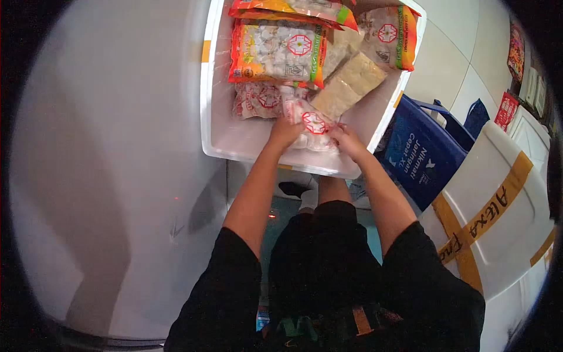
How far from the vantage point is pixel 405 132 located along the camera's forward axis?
54.9 centimetres

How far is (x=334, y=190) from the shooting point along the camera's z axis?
0.583 m

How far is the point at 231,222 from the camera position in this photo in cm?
30.5

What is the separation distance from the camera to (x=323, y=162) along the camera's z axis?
477 millimetres

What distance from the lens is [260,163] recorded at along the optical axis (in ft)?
1.132

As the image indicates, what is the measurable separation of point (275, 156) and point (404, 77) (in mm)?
332

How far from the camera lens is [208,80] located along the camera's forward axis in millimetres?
297

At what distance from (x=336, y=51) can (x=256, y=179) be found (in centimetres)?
35.1

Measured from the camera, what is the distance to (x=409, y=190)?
1.899 feet

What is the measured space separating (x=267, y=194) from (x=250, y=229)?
74mm

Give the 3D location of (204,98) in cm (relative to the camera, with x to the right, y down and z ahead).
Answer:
(-17.0, -17.1, 32.6)

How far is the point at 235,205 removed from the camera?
315mm

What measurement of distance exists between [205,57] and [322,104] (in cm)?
31.2

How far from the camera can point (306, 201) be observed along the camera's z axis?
2.893ft

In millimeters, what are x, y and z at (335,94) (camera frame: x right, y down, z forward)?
(124, -210, 402)

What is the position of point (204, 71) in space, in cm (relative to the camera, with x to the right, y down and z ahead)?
(-16.2, -21.5, 28.7)
